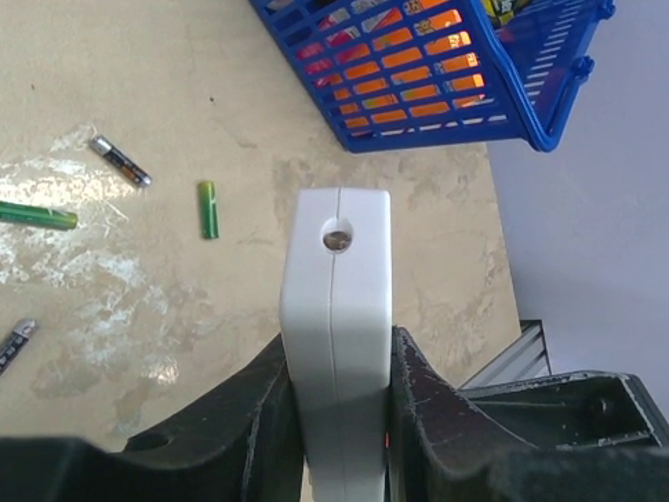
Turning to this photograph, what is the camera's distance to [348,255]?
0.099 m

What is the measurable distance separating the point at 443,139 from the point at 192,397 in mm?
280

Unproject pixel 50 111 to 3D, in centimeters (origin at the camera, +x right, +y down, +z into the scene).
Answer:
(-17.5, -8.7, 34.4)

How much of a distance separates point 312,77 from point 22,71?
22.7 cm

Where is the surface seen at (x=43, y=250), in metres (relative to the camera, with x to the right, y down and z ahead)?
(-0.174, -0.001, 0.335)

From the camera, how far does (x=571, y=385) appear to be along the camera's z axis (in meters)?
0.176

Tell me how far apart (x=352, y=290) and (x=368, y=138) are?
0.420 m

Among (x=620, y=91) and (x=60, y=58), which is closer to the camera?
(x=60, y=58)

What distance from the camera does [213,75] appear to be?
428 mm

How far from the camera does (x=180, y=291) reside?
39.5 cm

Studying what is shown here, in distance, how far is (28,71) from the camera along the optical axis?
0.337 meters

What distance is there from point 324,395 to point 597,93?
68.0cm

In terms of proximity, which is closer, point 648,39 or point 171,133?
point 171,133

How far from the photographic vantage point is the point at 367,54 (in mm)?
428

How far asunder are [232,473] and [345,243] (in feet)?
0.164

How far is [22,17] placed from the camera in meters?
0.336

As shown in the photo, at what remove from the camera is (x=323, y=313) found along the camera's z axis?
0.094 meters

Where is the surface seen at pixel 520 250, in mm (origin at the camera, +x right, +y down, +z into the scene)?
(276, -1, 778)

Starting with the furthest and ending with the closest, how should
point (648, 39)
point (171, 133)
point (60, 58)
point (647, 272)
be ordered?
point (647, 272) > point (648, 39) > point (171, 133) > point (60, 58)

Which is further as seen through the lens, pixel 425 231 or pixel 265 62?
pixel 425 231

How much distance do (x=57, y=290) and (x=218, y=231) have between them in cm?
12.1

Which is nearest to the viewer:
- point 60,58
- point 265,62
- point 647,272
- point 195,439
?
point 195,439

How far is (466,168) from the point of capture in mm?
692
